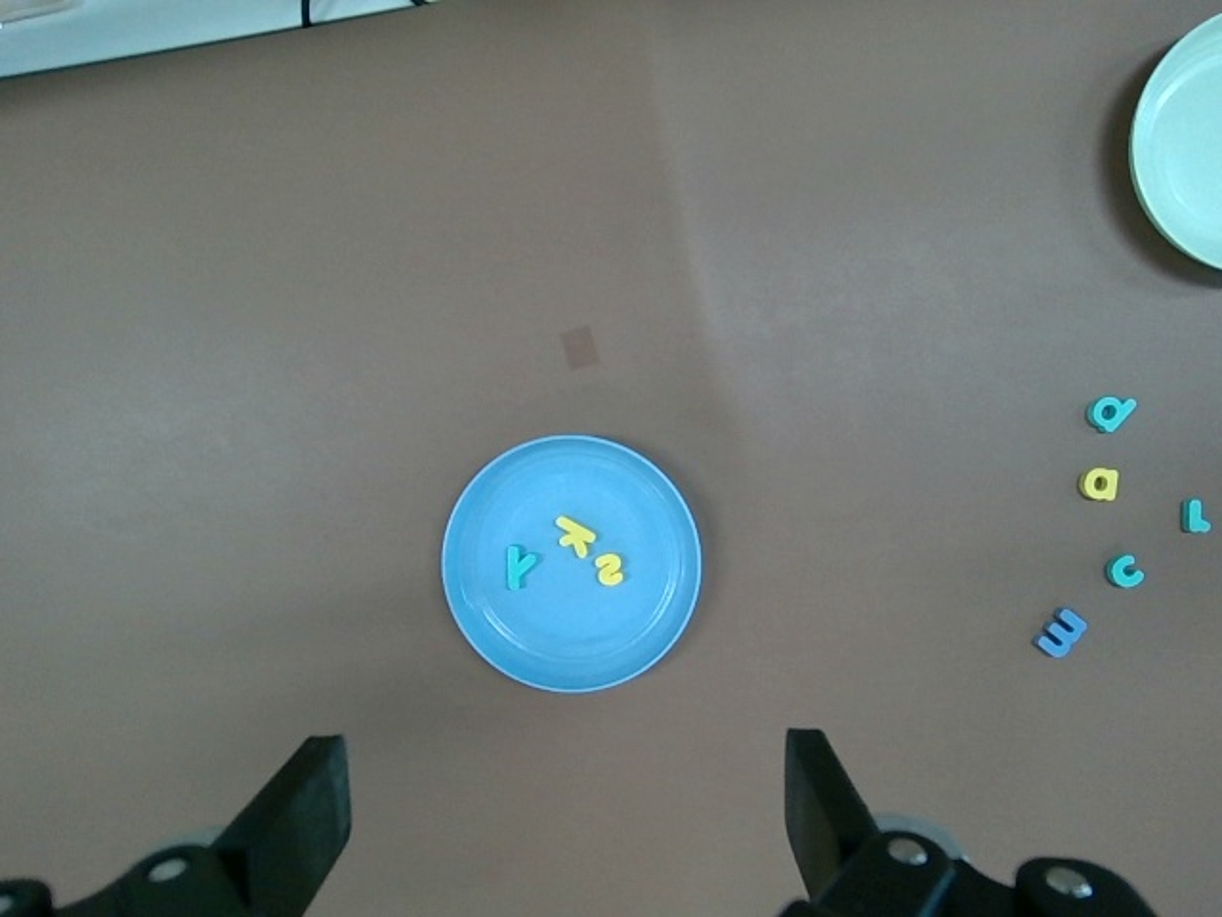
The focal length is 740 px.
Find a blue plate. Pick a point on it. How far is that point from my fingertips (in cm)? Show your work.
Where the fingertips would meet: at (570, 746), depth ≈ 16.4 cm
Blue plate: at (569, 549), depth ≈ 58.1 cm
Forward = object depth − fingertip depth = 58.1 − 16.4 = 41.7 cm
Right of the fingertips ≈ -2.7 cm
Down from the fingertips ≈ 0.2 cm
Distance = √(forward² + right² + down²) = √(41.7² + (-2.7)² + 0.2²) = 41.8 cm
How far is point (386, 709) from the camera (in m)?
0.60
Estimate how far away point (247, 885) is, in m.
0.11
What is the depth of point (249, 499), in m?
0.59
